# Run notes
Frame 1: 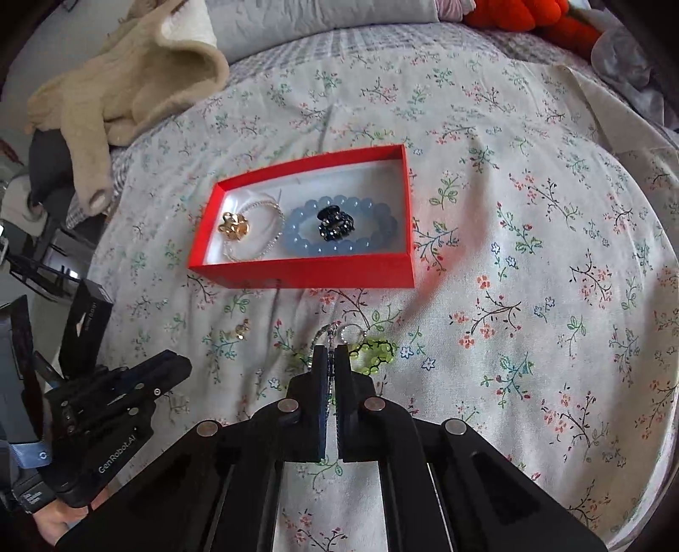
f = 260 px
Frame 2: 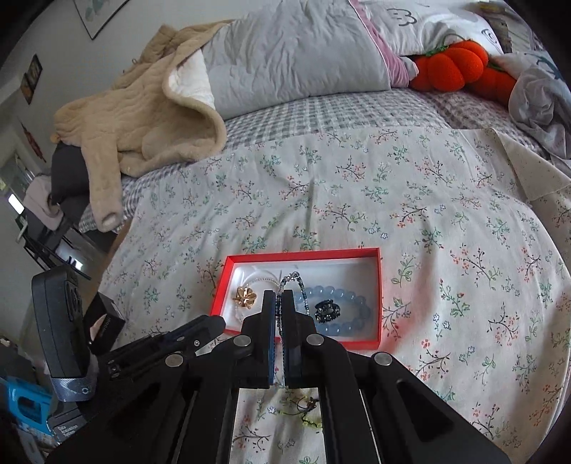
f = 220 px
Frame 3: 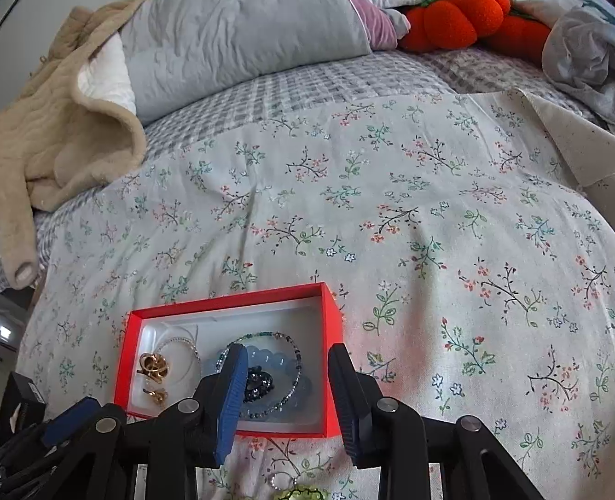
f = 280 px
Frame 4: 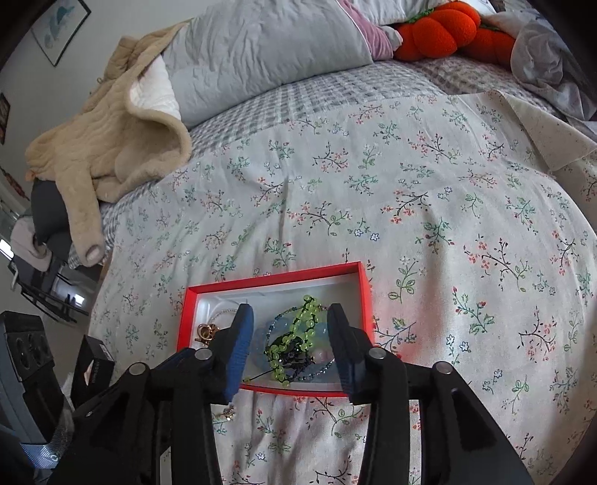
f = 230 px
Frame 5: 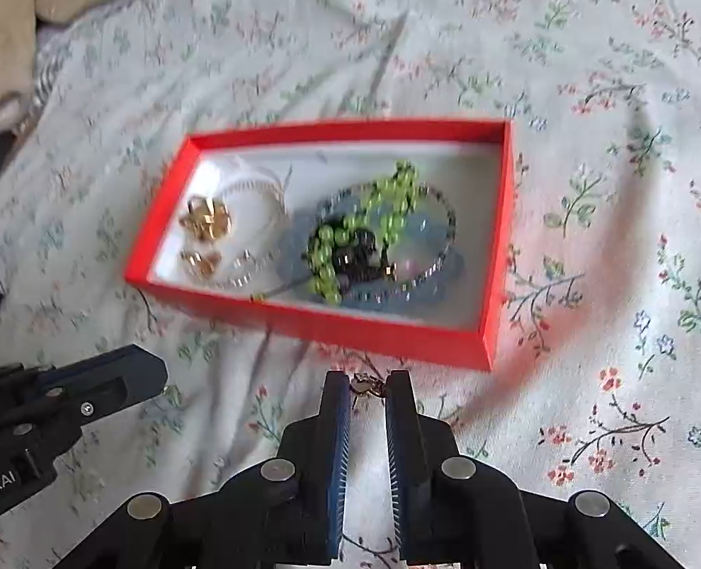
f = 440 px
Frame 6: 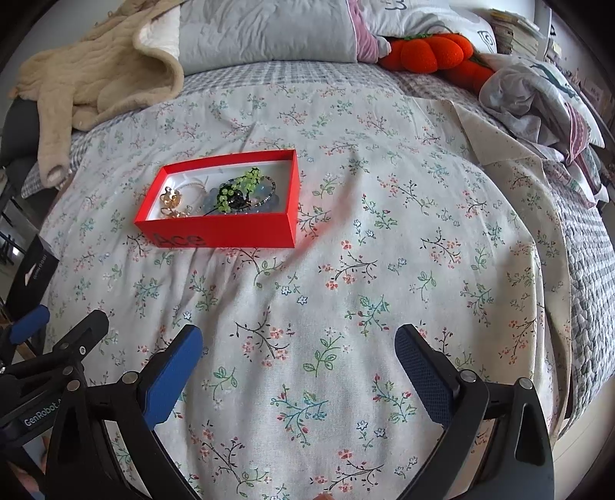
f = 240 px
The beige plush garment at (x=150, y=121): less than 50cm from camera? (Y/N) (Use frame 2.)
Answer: N
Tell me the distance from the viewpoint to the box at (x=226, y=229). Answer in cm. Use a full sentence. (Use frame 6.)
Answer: The box at (x=226, y=229) lies at roughly 22.4cm from the camera.
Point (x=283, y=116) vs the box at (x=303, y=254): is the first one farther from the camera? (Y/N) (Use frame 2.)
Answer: Y
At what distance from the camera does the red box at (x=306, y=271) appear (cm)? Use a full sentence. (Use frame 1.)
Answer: Looking through the camera, the red box at (x=306, y=271) is about 18.2cm away.
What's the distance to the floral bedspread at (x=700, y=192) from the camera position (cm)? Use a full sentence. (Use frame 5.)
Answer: Along the camera's viewing axis, the floral bedspread at (x=700, y=192) is 17.7cm out.
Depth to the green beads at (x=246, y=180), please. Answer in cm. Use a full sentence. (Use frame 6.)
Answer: In camera coordinates, the green beads at (x=246, y=180) have a depth of 23.4cm.
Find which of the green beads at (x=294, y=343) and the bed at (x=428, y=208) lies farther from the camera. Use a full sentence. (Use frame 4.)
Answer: Of the pair the green beads at (x=294, y=343) and the bed at (x=428, y=208), the one farther out is the bed.
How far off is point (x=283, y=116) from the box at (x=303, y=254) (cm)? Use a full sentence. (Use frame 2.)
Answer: The estimated distance from point (x=283, y=116) to the box at (x=303, y=254) is 47.8cm.
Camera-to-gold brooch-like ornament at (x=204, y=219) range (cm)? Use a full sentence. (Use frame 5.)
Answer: The depth of the gold brooch-like ornament at (x=204, y=219) is 22.0cm.
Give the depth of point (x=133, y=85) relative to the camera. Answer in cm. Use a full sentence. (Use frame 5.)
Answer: Relative to the camera, point (x=133, y=85) sits at a depth of 42.6cm.
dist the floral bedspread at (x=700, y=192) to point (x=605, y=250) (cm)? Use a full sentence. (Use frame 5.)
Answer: The estimated distance from point (x=605, y=250) to the floral bedspread at (x=700, y=192) is 7.6cm.
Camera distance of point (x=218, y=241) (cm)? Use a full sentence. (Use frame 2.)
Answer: Measured from the camera, point (x=218, y=241) is 37.8cm away.
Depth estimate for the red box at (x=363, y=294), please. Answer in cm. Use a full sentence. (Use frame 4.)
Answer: The camera sees the red box at (x=363, y=294) at a depth of 14.8cm.
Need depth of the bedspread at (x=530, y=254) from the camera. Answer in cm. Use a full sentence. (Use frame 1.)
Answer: Seen from the camera, the bedspread at (x=530, y=254) lies at a depth of 16.8cm.
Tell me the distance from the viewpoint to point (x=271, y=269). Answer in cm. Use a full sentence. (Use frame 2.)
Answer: The scene depth at point (x=271, y=269) is 26.4cm.
